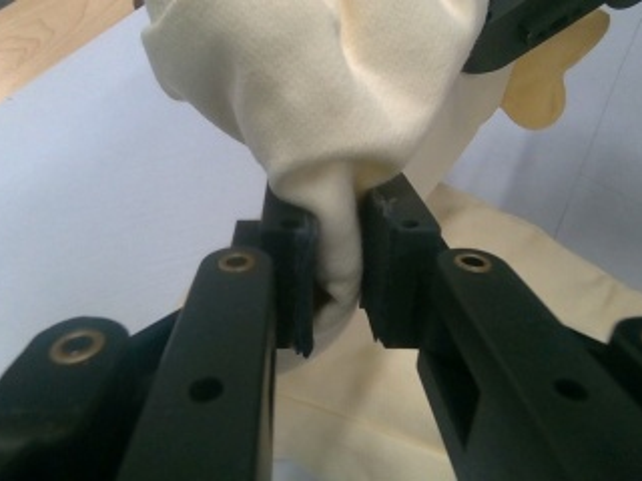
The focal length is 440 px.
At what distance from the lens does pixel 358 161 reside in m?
0.089

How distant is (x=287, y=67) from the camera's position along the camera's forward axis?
0.249 ft

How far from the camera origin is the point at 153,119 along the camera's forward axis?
24.4 centimetres

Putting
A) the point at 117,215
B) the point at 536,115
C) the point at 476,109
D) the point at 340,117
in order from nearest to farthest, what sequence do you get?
1. the point at 340,117
2. the point at 476,109
3. the point at 536,115
4. the point at 117,215

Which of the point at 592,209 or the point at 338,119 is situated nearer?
the point at 338,119

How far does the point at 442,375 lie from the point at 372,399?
0.101 meters

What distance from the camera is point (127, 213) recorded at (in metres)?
0.216

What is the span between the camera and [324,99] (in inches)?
3.14

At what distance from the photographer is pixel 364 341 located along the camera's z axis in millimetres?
182

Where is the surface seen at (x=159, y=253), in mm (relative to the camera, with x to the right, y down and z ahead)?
(-79, 6, 208)

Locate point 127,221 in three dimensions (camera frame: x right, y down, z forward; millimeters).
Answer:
(-98, -10, 214)

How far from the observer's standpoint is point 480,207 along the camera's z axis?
211 mm

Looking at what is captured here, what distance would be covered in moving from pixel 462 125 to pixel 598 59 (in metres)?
0.242

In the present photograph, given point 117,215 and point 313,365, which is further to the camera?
point 117,215

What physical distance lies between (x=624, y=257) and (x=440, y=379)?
21.0cm

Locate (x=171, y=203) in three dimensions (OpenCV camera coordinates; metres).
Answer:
(-0.078, -0.019, 0.222)

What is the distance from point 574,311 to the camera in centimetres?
19.0

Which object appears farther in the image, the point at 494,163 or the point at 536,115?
the point at 494,163

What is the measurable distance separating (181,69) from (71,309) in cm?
15.4

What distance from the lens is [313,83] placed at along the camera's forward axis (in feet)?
0.256

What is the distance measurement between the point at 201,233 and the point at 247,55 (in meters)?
0.152

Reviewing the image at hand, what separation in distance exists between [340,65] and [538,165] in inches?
8.73

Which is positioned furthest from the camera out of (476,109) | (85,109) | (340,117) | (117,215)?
(85,109)
